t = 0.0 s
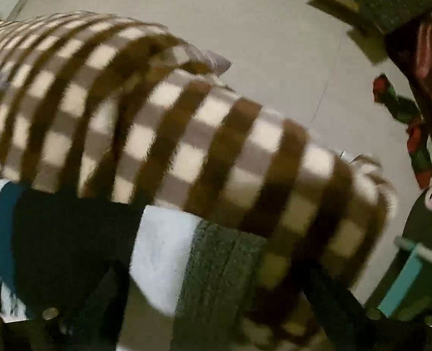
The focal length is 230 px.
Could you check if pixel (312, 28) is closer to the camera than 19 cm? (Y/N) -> N
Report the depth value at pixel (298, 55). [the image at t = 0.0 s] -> Maybe 45.4 cm.
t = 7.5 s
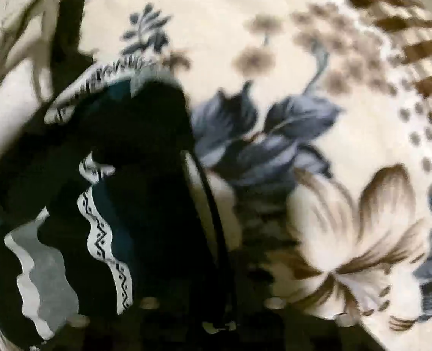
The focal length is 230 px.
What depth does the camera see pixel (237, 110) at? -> Pixel (237, 110) sits about 19.3 cm away.
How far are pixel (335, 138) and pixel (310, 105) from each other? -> Somewhere around 3.4 cm.
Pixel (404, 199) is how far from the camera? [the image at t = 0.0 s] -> Roughly 41.8 cm.
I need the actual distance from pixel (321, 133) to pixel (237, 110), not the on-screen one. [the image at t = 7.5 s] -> Close to 7.3 cm.
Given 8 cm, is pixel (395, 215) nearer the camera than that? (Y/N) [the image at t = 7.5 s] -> N
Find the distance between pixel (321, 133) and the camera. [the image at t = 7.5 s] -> I'd say 17.4 cm.
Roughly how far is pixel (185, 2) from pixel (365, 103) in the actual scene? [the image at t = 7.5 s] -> The distance is about 21.7 cm.
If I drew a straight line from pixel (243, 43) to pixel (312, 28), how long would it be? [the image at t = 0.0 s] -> I'd say 18.6 cm.
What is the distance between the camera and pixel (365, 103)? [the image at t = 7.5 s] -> Roughly 16.4 cm.
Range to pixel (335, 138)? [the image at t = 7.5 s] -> About 17.1 cm.
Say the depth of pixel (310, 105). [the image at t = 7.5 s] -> 17.7 cm or so.
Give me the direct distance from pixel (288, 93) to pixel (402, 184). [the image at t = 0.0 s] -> Roughly 34.7 cm.
